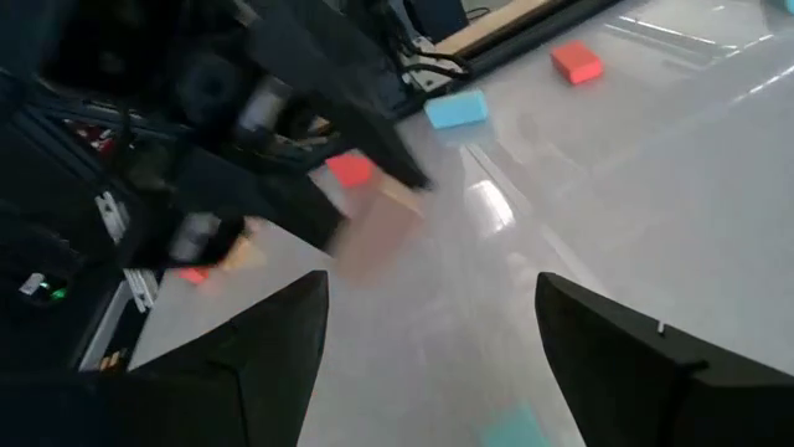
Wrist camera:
In a depth map where nearer surfaces are rendered brighter, which of the red-orange block at (577, 62) or the teal block at (519, 424) would appear brighter?
The teal block.
Which way should the red-orange block at (577, 62) slide to reach the nearer side edge of the photo, left or right?
Right.
